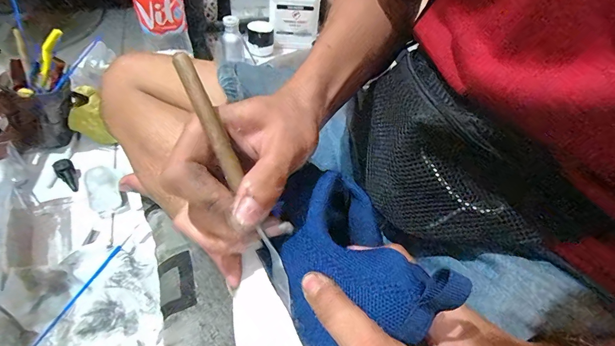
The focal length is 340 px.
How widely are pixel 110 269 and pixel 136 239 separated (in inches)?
2.25

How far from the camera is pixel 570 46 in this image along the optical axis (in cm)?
18.2

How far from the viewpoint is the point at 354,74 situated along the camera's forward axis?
0.990ft

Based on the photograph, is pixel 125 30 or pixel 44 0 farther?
pixel 125 30

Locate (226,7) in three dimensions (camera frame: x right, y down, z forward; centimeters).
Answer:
(-23.4, -47.6, 98.8)

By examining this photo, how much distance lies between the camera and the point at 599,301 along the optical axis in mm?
256

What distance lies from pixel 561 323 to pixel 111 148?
0.631 m

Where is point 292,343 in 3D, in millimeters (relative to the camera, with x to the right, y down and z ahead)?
(-8, 91, 183)

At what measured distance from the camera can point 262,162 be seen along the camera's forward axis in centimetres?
18.8

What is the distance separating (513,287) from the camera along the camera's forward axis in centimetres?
26.2

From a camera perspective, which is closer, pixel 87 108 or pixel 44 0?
pixel 87 108

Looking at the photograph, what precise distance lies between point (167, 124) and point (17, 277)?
8.32 inches

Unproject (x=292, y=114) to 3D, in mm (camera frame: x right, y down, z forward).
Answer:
(-10, -38, 220)

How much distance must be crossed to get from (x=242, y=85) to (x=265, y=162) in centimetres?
26.9

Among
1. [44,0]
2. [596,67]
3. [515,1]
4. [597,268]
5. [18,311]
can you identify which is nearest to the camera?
[596,67]

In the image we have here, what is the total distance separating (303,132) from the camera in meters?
0.216

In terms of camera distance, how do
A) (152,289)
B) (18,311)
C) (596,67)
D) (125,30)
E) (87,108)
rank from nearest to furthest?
(596,67) → (18,311) → (152,289) → (87,108) → (125,30)

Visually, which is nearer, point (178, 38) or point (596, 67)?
point (596, 67)

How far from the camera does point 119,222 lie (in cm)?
47.1

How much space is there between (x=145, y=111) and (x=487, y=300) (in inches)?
15.89

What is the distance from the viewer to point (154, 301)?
39.0 centimetres

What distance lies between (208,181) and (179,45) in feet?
1.896

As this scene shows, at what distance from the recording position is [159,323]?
37.3cm
